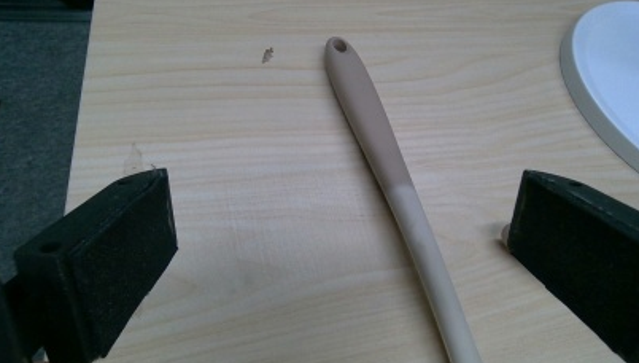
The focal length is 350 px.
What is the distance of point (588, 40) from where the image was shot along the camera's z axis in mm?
273

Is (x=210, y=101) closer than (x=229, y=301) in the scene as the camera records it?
No

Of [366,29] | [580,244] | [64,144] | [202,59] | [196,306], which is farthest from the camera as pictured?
[64,144]

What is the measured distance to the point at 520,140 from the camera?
0.23 meters

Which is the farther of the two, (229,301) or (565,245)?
(229,301)

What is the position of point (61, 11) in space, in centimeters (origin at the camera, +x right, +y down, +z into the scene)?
(-83.2, -54.5, 109.8)

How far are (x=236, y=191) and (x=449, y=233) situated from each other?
0.388ft

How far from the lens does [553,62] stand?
0.27m

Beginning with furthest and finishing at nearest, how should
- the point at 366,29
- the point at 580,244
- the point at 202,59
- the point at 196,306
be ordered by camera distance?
1. the point at 366,29
2. the point at 202,59
3. the point at 196,306
4. the point at 580,244

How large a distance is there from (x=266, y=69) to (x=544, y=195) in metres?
0.19

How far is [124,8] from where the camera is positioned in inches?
9.19

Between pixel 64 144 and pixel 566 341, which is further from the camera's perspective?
pixel 64 144

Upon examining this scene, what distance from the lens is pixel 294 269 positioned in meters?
0.17

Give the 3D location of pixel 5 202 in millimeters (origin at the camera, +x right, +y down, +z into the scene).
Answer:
(-741, 51, 804)

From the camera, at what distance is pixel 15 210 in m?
0.80

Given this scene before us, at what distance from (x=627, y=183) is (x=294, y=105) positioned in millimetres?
222

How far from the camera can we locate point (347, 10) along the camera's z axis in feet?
0.87

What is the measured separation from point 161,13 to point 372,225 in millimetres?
202

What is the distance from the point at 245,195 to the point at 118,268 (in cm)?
11.5

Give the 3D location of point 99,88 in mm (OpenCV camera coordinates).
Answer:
(-130, -55, 202)

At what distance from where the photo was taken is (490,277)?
0.596ft

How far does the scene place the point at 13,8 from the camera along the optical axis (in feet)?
3.52

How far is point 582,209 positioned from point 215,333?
0.466 ft
